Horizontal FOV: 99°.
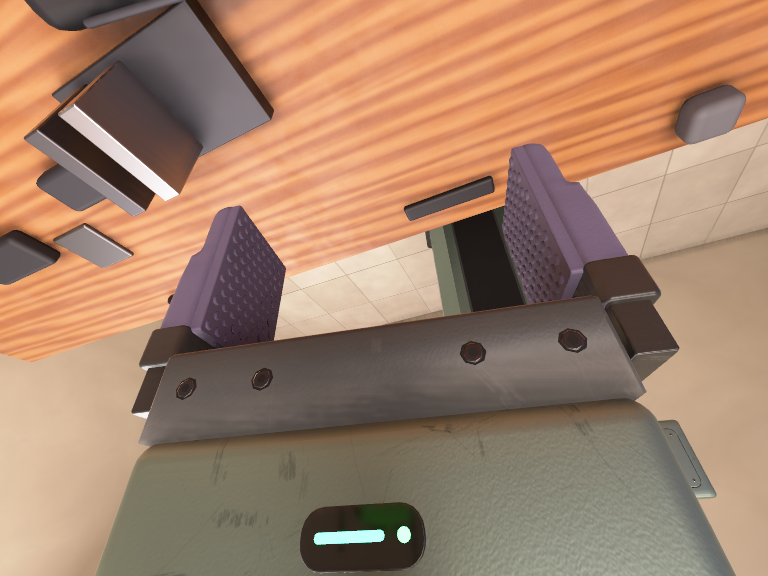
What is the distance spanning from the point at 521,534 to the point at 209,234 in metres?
0.12

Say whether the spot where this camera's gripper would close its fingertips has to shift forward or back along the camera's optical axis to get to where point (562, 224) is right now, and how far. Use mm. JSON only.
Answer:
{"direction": "back", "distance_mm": 44}

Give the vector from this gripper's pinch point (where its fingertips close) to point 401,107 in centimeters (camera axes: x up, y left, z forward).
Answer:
(16.2, -2.0, 21.8)

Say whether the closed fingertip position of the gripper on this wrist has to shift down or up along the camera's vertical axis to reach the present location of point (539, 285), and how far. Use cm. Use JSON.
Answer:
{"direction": "down", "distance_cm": 2.7}

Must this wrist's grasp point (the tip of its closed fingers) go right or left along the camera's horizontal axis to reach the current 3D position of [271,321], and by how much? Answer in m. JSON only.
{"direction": "left", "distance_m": 0.042}

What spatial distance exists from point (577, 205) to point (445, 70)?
0.30 m

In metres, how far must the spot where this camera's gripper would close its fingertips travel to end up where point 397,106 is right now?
0.27

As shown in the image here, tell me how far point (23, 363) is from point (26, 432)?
0.961 feet

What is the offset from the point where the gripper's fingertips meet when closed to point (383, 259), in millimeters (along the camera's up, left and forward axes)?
(122, 1, 1604)

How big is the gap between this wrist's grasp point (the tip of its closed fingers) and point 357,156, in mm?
293

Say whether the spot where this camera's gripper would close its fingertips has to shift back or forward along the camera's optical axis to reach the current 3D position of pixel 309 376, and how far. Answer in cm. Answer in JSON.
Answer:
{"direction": "back", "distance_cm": 6.2}

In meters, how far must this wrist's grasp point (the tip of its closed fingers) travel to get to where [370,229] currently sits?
0.36

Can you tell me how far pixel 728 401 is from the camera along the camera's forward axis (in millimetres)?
1374

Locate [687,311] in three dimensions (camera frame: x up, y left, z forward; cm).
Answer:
(-11.4, -147.3, 160.2)

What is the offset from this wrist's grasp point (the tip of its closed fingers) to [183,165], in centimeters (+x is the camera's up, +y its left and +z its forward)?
(9.1, 19.2, 19.0)

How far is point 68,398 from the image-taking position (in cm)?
155.9

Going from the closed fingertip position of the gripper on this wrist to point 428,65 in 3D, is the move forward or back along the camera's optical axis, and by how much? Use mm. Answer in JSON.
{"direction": "forward", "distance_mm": 188}

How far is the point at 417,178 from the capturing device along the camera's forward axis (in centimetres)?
41.9

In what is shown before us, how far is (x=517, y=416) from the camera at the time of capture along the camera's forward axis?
0.179 ft

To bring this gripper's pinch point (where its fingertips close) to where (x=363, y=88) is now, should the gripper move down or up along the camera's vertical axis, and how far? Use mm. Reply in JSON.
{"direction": "up", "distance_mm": 172}
